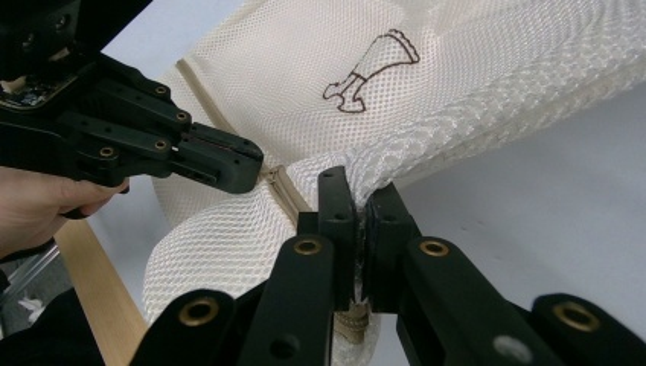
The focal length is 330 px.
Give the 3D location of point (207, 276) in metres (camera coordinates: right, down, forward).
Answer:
(-0.049, 0.040, 0.143)

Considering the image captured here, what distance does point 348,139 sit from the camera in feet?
0.76

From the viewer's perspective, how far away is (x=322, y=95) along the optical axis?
0.26 meters

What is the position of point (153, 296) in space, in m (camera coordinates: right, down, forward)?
(-0.073, 0.049, 0.142)

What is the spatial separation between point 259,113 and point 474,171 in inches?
6.97

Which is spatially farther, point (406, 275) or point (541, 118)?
point (541, 118)

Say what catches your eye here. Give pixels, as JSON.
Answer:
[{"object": "zipper", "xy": [278, 183]}]

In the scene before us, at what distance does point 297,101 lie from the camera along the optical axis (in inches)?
10.69

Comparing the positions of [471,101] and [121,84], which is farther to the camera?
[121,84]

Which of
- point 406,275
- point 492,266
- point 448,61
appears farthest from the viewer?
point 448,61

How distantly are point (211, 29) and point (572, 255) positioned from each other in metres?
0.39

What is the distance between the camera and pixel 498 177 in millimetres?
202

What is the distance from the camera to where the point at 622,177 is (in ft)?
0.59

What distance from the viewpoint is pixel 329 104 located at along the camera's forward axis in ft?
0.82

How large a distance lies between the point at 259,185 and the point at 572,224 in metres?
0.17

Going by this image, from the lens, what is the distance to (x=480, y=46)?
222 mm

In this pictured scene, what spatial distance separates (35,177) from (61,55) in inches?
2.41

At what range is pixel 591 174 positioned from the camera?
0.611 feet
